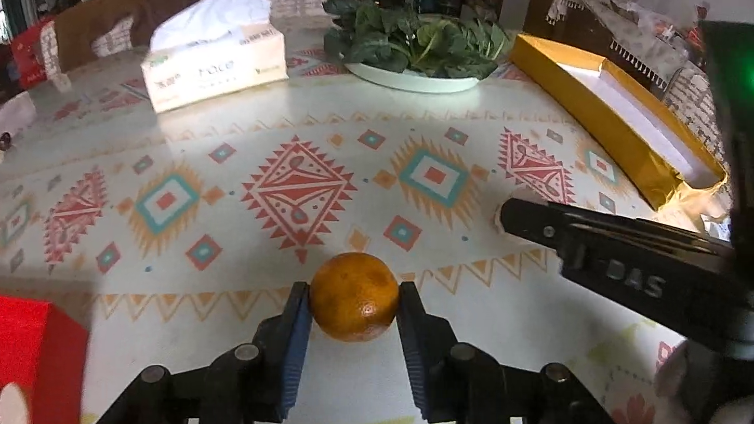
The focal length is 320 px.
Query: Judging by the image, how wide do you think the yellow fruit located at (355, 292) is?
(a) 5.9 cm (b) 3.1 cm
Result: b
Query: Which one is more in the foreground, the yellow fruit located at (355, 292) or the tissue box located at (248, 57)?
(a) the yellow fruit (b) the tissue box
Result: a
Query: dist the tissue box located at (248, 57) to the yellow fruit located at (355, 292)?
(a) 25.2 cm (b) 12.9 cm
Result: a
